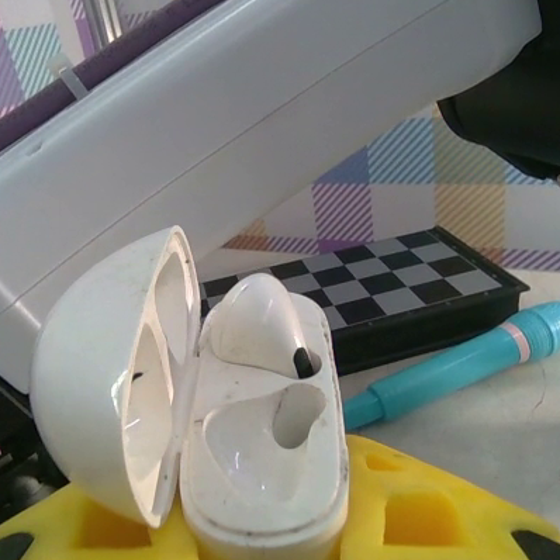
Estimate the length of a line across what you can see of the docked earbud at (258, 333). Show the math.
True size ≈ 1.3 cm
Edges: (212, 350), (297, 320)
Size in pixels = √((297 - 212)² + (350 - 320)²) = 90 px
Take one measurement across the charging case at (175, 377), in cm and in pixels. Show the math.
True size ≈ 4.4 cm
Edges: (67, 289), (346, 517)
Size in pixels = √((346 - 67)² + (517 - 289)²) = 360 px
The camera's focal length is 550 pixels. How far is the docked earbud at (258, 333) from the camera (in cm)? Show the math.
Depth = focal length × true size / size in pixels = 550 × 1.3 / 90 = 7.9 cm
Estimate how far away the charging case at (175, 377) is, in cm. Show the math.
Depth = focal length × true size / size in pixels = 550 × 4.4 / 360 = 6.7 cm
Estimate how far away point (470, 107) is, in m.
0.210
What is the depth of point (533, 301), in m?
0.576
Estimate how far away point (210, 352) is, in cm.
8.1
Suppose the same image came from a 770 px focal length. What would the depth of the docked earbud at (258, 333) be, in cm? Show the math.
Depth = focal length × true size / size in pixels = 770 × 1.3 / 90 = 11.1 cm
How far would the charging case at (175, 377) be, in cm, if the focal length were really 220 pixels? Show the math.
Depth = focal length × true size / size in pixels = 220 × 4.4 / 360 = 2.7 cm
